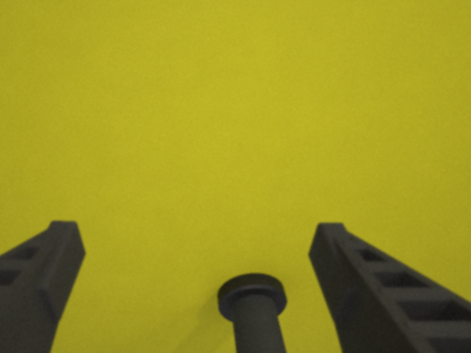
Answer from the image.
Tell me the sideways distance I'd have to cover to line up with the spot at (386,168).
185mm right
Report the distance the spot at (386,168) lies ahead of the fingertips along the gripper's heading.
about 184mm
